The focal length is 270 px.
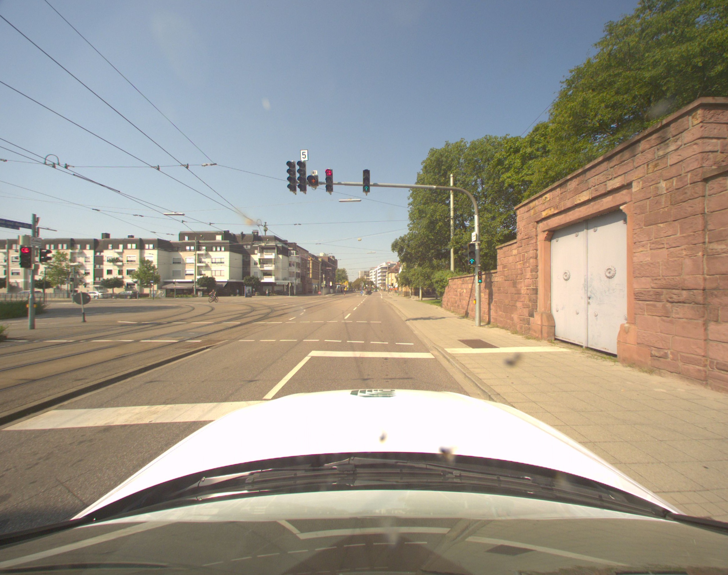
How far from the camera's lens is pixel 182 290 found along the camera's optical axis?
2414 inches

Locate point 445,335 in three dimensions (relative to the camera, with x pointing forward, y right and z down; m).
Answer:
(8.85, 2.47, 1.57)

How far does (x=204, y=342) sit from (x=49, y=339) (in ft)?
18.2

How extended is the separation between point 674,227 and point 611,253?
1506 millimetres

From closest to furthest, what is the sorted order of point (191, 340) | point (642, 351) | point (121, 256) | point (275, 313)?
point (642, 351), point (191, 340), point (275, 313), point (121, 256)

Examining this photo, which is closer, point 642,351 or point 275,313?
point 642,351

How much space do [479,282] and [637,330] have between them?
18.7ft

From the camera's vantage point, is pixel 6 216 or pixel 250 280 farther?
pixel 250 280

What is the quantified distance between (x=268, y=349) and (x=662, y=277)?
25.8 feet

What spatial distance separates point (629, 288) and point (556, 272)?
2.38m

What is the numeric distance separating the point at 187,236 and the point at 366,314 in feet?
218

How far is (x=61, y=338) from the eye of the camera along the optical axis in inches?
357

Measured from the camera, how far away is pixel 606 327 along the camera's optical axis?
5581 millimetres

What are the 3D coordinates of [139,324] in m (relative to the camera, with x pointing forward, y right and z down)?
(12.55, -10.58, 1.77)

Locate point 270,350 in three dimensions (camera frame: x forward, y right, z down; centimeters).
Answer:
(700, -253, 163)

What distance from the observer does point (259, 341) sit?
7.99m

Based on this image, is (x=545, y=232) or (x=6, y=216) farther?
(x=6, y=216)

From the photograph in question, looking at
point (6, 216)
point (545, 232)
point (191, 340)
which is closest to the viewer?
point (545, 232)

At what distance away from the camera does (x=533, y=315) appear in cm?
764

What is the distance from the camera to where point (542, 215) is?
7.21m

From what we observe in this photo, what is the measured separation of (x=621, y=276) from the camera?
516 cm

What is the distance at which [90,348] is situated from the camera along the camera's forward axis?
7545 millimetres

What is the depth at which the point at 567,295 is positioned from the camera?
6.72 metres
